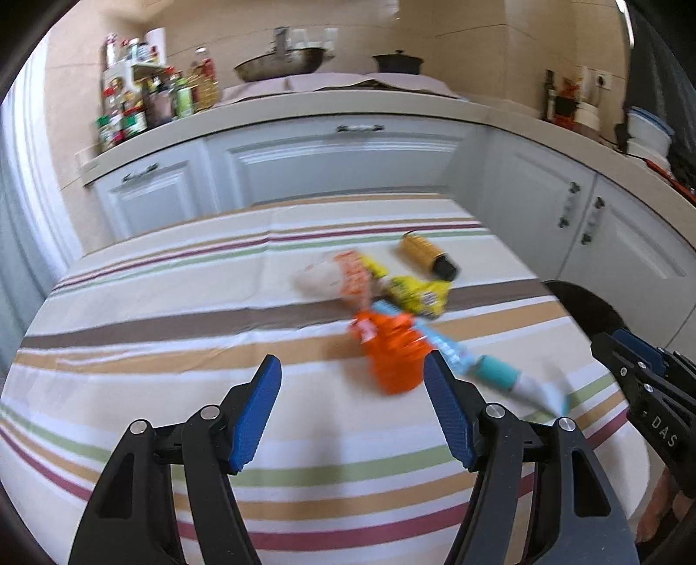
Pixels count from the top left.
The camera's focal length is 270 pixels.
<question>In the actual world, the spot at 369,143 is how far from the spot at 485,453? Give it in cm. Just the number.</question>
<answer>71.4</answer>
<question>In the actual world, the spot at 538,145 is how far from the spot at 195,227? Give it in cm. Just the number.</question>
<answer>78.3</answer>
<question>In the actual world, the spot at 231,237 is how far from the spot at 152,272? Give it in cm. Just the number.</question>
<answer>11.9</answer>
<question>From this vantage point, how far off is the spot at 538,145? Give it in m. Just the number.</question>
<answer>0.481</answer>
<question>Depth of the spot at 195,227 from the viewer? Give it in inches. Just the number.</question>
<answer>14.1</answer>
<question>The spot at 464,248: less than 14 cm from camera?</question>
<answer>No.</answer>
